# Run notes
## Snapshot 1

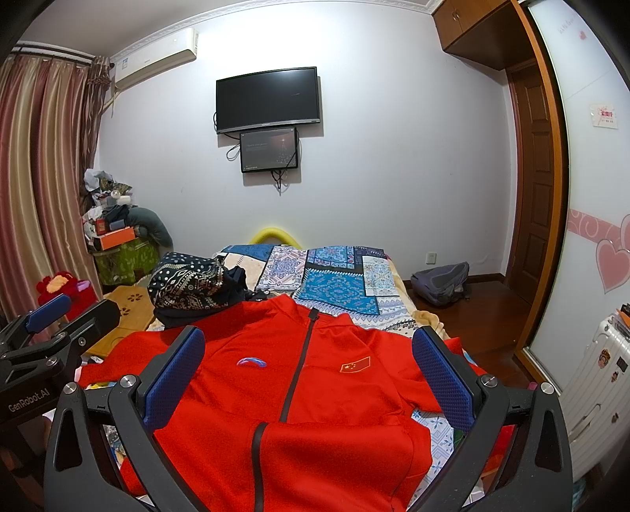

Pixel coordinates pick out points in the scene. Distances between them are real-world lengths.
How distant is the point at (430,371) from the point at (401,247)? roughly 1.76 m
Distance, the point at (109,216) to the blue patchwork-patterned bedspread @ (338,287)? roughly 1.57 m
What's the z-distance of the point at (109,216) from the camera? roughly 1.23 m
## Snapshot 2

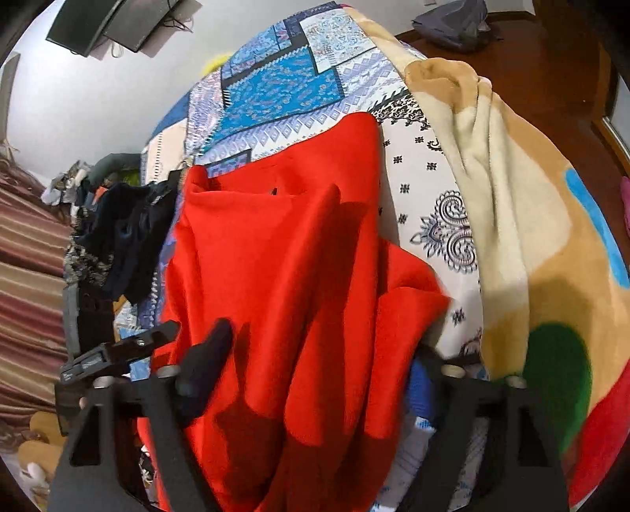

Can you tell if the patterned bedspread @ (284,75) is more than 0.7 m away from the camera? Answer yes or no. no
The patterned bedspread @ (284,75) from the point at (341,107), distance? roughly 0.22 m
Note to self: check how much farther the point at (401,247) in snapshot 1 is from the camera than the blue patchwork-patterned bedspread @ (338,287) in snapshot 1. roughly 0.90 m
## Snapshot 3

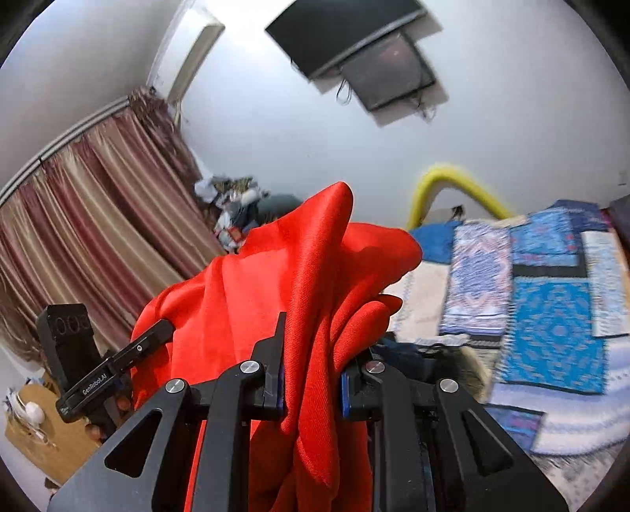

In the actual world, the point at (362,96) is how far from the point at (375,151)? roughly 0.32 m
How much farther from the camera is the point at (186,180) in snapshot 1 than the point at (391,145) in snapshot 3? 0.45 m
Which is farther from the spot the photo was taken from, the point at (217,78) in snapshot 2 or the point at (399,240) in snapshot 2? the point at (217,78) in snapshot 2
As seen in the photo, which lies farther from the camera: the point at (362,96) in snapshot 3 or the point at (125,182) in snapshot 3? the point at (125,182) in snapshot 3
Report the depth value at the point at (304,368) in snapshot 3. roughly 0.08 m
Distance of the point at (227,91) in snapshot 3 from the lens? roughly 1.27 m
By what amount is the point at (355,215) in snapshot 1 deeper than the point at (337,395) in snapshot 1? roughly 1.31 m
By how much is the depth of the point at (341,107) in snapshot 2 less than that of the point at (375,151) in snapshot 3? 0.90 m
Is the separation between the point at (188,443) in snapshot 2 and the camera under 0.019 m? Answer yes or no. no
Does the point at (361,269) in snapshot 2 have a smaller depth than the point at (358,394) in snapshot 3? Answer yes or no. no
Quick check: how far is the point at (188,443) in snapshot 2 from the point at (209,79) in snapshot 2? roughly 0.74 m
